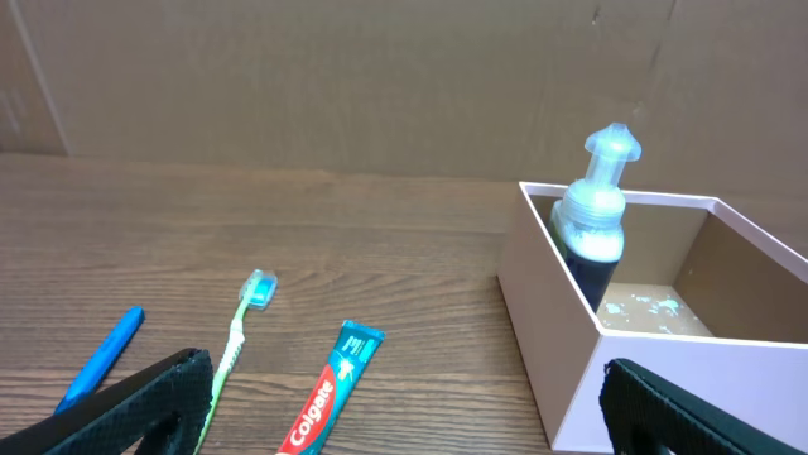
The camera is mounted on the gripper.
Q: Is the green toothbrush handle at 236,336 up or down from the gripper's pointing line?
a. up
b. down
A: b
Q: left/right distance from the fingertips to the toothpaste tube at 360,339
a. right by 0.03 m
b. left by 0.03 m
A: b
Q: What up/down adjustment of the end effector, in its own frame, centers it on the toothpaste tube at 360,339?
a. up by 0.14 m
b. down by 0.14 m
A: b
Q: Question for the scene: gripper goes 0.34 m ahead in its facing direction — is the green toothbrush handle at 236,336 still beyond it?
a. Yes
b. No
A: b
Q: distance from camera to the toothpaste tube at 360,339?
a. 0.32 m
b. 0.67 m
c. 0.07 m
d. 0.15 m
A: a
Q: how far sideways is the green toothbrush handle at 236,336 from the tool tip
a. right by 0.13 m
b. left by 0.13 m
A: b
